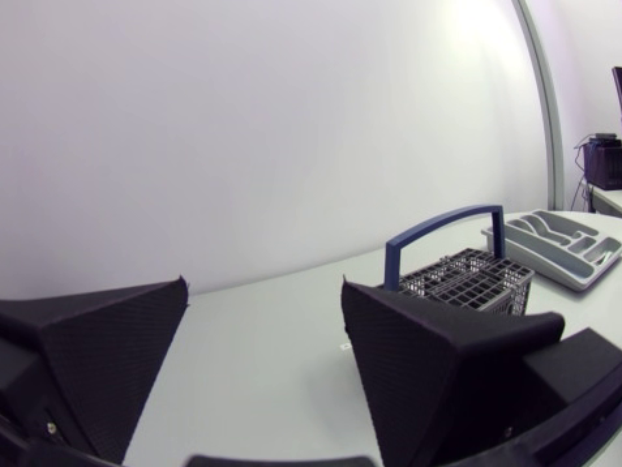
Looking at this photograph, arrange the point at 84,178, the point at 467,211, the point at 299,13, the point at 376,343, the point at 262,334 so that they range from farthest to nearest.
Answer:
the point at 299,13 > the point at 84,178 > the point at 262,334 > the point at 467,211 > the point at 376,343

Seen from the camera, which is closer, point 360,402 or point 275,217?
point 360,402

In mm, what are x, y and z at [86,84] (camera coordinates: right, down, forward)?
(-608, -404, 560)

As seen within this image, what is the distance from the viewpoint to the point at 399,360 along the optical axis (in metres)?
0.061

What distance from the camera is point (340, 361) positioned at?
1.439 feet

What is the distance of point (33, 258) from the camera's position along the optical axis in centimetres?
60.2

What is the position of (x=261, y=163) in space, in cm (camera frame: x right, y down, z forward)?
(-12.8, -18.2, 75.0)

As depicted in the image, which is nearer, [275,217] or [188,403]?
[188,403]

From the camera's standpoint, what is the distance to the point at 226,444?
296 millimetres

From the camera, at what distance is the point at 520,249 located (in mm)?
554

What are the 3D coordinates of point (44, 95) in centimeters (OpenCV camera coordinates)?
(-75.9, -38.6, 51.9)

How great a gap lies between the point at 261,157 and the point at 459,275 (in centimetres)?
56.4

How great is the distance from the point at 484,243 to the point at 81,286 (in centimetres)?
117.8

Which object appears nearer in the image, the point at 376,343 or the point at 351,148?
the point at 376,343

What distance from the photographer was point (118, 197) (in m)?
0.658

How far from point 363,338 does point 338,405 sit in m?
0.334

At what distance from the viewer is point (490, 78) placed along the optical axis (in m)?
0.917

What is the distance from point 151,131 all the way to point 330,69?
521mm

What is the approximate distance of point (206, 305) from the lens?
691 mm

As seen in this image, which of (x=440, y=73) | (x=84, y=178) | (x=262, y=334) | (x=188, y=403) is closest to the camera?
(x=188, y=403)

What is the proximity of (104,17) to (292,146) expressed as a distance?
0.701 m

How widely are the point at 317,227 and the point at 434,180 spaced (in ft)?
1.427

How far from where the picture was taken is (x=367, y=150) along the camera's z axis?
32.56 inches
